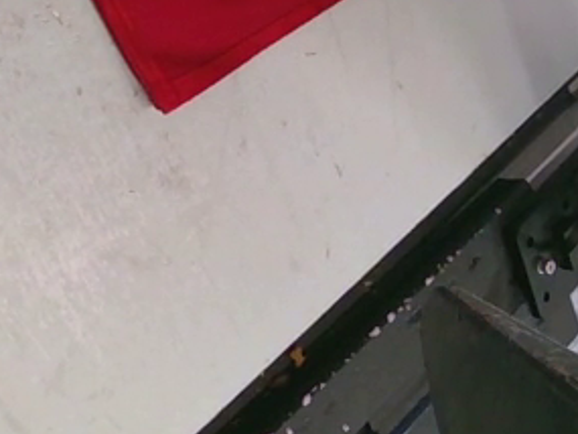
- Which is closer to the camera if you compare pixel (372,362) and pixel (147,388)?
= pixel (147,388)
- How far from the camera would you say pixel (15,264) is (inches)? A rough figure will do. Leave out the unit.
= 13
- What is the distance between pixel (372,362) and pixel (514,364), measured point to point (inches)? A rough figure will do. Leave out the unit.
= 14
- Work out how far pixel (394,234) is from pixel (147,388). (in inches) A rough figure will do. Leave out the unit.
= 6
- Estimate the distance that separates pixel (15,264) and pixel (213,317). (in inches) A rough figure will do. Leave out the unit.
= 4
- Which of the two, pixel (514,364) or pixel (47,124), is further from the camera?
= pixel (47,124)
